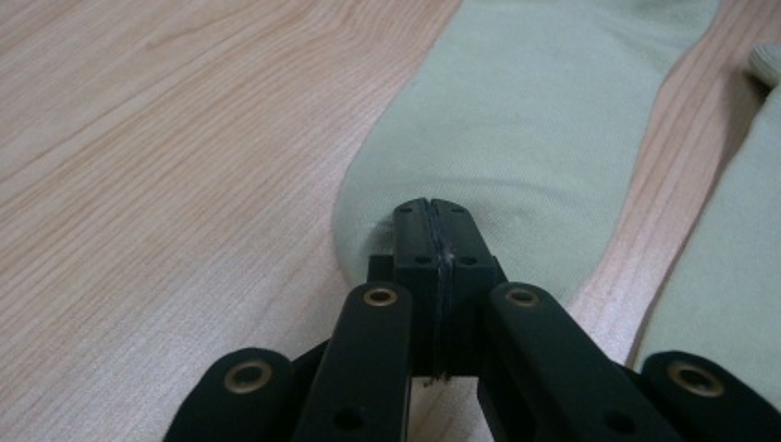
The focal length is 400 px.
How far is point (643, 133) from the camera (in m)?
0.13
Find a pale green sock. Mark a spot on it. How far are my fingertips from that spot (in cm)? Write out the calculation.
Where the fingertips would meet: at (424, 247), depth ≈ 11.4 cm
Pale green sock: at (505, 135), depth ≈ 12.7 cm
Forward = object depth - fingertip depth = 12.7 - 11.4 = 1.3 cm
Right of the fingertips ≈ 2.7 cm
Down from the fingertips ≈ -3.5 cm
Distance = √(forward² + right² + down²) = √(1.3² + 2.7² + (-3.5)²) = 4.6 cm
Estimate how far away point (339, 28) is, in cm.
15.0
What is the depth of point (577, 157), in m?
0.13
